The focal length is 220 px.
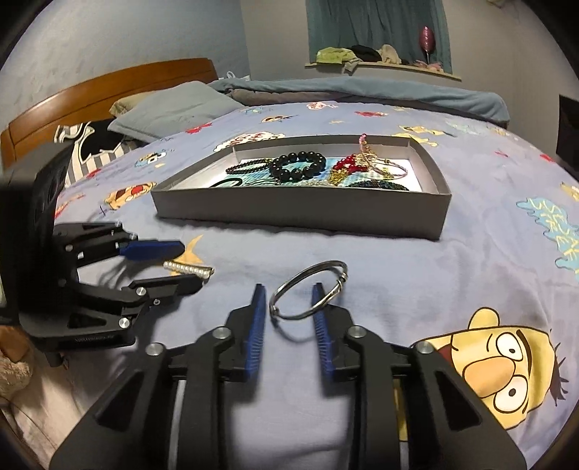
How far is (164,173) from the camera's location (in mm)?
394

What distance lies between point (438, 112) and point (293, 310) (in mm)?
1178

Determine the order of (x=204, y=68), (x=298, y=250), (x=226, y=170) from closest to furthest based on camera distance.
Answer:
(x=298, y=250), (x=226, y=170), (x=204, y=68)

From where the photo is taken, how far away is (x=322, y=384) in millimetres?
85

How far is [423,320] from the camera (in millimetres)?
95

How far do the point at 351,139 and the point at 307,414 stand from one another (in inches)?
12.27

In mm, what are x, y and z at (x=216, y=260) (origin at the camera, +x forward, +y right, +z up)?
(162, -53, -17)

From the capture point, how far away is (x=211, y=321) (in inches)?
4.89

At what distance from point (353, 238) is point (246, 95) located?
1344 mm

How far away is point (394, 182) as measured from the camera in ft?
0.700

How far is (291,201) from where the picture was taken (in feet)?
0.519

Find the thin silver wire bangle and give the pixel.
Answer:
(340, 280)

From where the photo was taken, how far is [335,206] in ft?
0.486

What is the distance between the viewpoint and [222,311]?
12.8cm

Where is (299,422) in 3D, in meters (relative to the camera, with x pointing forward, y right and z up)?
(0.073, 0.006, -0.082)

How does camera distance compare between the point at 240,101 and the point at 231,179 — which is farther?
the point at 240,101

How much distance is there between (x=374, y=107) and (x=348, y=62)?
4.632ft

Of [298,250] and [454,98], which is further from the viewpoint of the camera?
[454,98]
